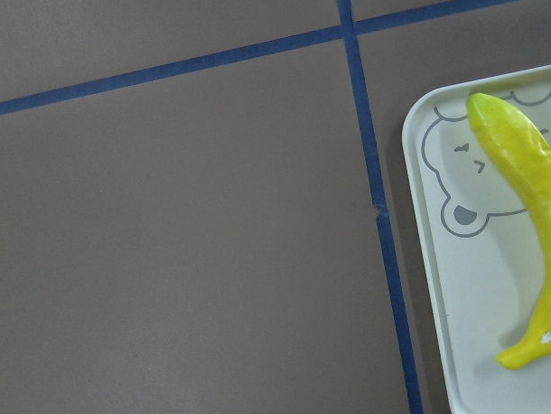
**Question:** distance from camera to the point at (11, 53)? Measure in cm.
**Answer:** I'd say 33.5 centimeters.

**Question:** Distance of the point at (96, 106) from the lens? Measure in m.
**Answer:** Looks like 0.332 meters.

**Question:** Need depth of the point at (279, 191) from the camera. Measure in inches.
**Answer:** Roughly 12.7 inches.

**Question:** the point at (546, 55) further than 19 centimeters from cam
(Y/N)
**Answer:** Y

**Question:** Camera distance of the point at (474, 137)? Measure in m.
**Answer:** About 0.306 meters from the camera.

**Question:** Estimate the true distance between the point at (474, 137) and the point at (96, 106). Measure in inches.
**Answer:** ~11.4 inches

